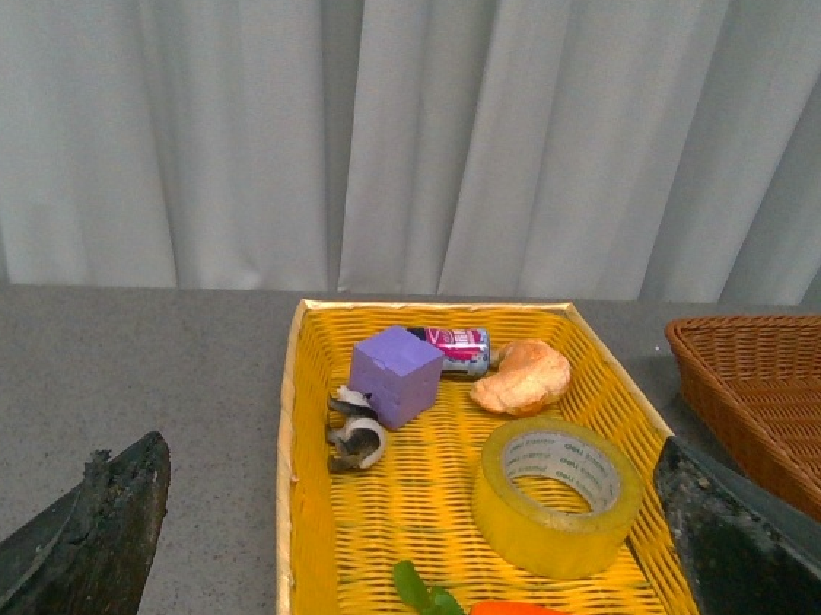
**Tell me the sideways distance I'd have to cover to line up with the tape at (560,544). Measure in cm. No need to be exact.**
right by 12

**Tell me the distance from the viewpoint to the tape at (560,544). Measure in cm. No need to be exact.**
37

